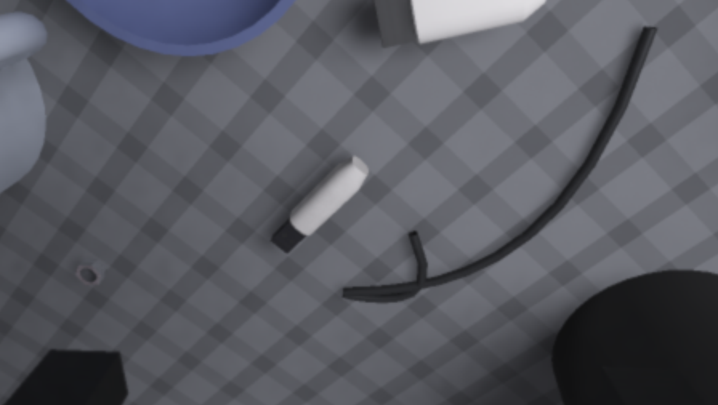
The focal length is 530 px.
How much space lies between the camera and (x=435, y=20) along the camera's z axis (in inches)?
5.60

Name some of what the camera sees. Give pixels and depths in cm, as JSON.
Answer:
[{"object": "nut", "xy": [87, 274], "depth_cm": 21.3}, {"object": "plug", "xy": [321, 204], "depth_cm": 17.8}]

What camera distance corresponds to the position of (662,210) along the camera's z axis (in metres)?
0.183

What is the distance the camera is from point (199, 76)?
172 millimetres

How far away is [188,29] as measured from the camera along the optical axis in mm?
152

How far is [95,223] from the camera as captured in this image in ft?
0.667

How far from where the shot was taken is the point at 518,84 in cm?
16.6

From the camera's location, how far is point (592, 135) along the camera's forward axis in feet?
0.565

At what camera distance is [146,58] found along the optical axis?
0.171 metres
